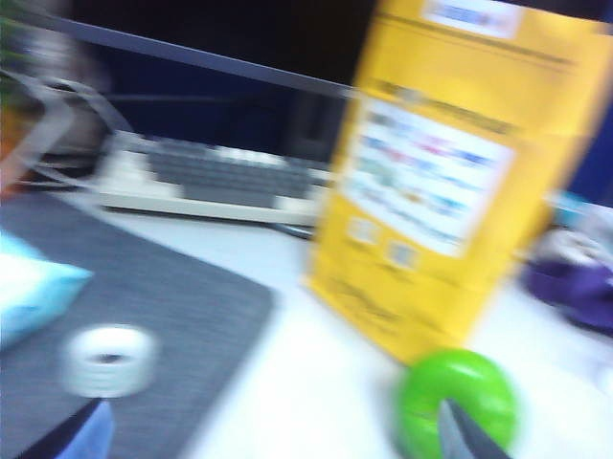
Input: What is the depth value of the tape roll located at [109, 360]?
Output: 26.1 cm
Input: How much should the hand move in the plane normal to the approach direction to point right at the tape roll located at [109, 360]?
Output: 11.4 cm to the left / 11.5 cm down
